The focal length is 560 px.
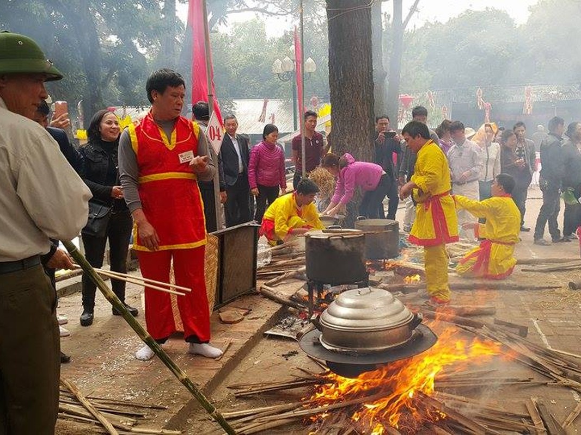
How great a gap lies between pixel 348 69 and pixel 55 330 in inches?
342

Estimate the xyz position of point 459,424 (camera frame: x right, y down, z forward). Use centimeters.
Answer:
(112, 138, 366)

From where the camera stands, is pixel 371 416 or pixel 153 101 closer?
pixel 371 416

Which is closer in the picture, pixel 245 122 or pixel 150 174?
pixel 150 174

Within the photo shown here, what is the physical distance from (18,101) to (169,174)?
1826 millimetres

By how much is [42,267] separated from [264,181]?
705 cm

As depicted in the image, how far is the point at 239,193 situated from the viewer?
8927 mm

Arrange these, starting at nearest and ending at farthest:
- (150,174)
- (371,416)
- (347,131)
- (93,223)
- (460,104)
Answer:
1. (371,416)
2. (150,174)
3. (93,223)
4. (347,131)
5. (460,104)

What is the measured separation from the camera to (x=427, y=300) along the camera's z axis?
6.78 metres

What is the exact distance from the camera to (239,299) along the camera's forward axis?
6.49 meters

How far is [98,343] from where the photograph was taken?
519 cm

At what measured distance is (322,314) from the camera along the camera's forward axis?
13.7 ft

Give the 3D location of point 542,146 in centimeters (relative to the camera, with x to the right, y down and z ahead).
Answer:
(479, -135, 1038)

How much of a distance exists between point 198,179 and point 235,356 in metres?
1.57

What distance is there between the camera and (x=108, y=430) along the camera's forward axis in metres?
3.56

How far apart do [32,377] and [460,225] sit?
28.3ft

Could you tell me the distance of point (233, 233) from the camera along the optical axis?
238 inches

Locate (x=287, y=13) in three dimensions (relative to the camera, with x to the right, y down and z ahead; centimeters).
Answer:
(-22, -1458, 4012)

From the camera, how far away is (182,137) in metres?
4.51

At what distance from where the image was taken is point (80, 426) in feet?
12.0

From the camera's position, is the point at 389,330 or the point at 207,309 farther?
the point at 207,309

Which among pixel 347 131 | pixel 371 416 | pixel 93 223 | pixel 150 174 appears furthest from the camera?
pixel 347 131

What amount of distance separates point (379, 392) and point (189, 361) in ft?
5.34
